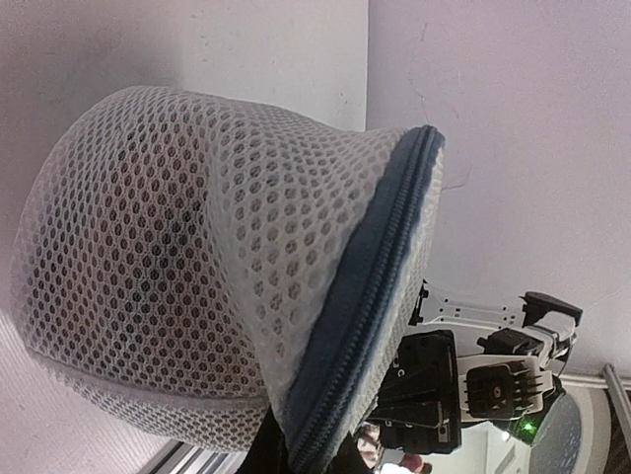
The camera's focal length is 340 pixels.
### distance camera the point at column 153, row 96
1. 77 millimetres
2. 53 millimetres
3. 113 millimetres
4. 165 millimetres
3. 113 millimetres

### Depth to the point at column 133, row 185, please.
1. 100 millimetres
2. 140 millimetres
1. 100 millimetres

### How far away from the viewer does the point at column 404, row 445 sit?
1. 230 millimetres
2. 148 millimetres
1. 230 millimetres

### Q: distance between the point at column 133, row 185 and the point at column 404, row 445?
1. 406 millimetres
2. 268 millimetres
2. 268 millimetres

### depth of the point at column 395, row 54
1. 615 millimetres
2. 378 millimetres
1. 615 millimetres

